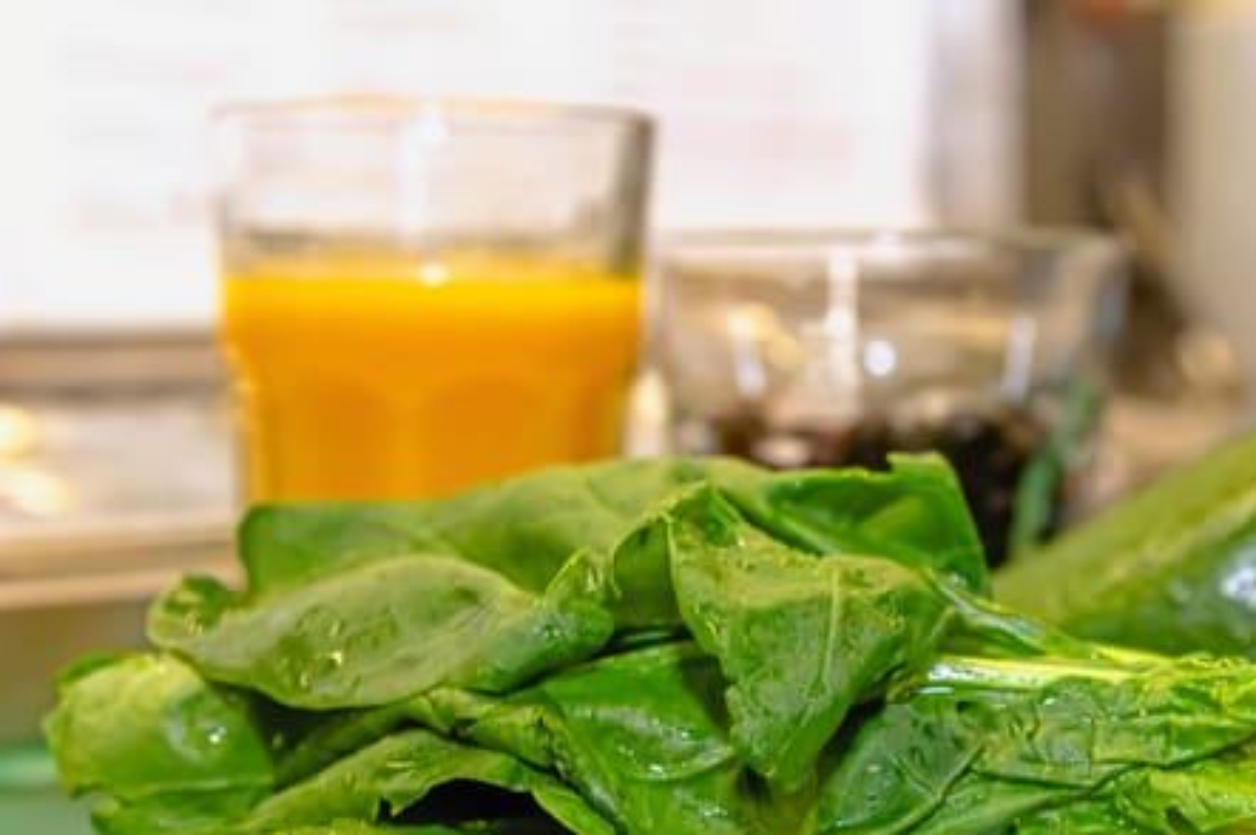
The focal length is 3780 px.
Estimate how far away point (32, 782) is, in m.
0.705
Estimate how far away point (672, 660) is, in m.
0.555
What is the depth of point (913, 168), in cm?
107.8
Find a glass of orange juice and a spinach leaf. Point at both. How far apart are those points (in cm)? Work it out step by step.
Glass of orange juice: pixel (427, 291), depth ≈ 76.6 cm
Spinach leaf: pixel (376, 634), depth ≈ 57.2 cm
Difference across the image ≈ 6.3 cm
Depth difference = 76.6 - 57.2 = 19.4 cm
Total distance = √(difference across the image² + depth difference²) = √(6.3² + 19.4²) = 20.4 cm
